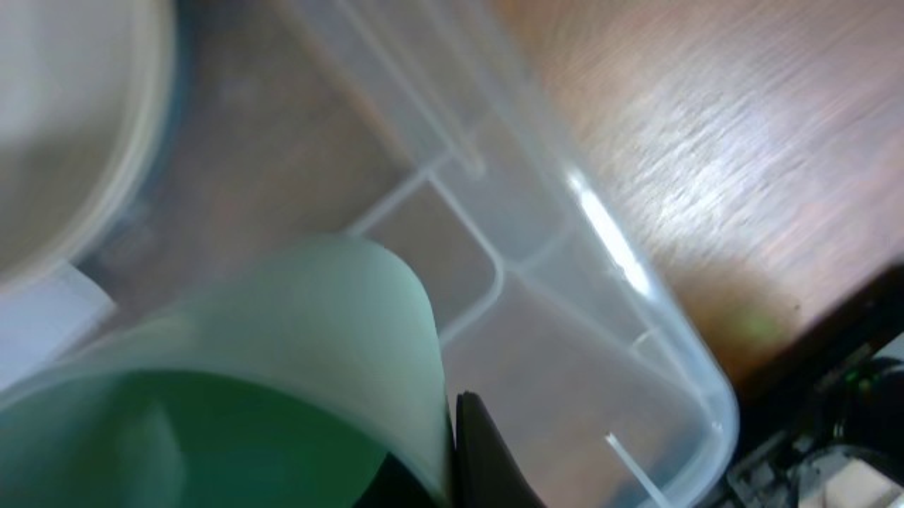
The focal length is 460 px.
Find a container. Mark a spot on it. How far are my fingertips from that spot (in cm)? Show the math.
Where the fingertips would meet: pixel (448, 417), depth ≈ 9.5 cm
Container: pixel (372, 131), depth ≈ 21.0 cm
Forward = object depth - fingertip depth = 21.0 - 9.5 = 11.5 cm
Right of the fingertips ≈ -3.6 cm
Down from the fingertips ≈ -9.0 cm
Total distance = sqrt(forward^2 + right^2 + down^2) = sqrt(11.5^2 + (-3.6)^2 + (-9.0)^2) = 15.0 cm
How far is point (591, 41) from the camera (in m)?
0.218
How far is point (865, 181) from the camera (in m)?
0.276
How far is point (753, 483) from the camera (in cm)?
29.3
